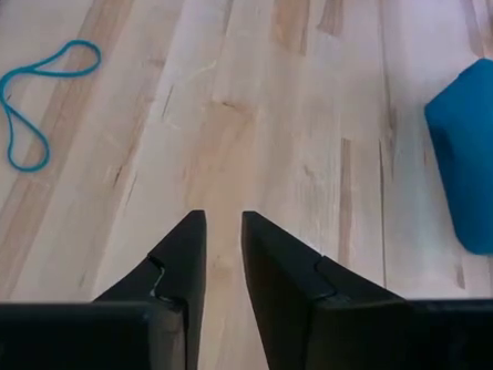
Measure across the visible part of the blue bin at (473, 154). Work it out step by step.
Physical size ≈ 18.5 cm
Opposite edges: (489, 61), (489, 254)
Apparent size = 254 − 61 = 193 px
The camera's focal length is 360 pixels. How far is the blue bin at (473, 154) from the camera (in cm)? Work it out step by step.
Depth = focal length × physical size / apparent size = 360 × 18.5 / 193 = 34.5 cm
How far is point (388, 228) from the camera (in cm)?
31.6
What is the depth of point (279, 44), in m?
0.364
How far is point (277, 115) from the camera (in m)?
0.327
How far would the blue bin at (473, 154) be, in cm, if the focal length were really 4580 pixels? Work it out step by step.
Depth = focal length × physical size / apparent size = 4580 × 18.5 / 193 = 439.0 cm
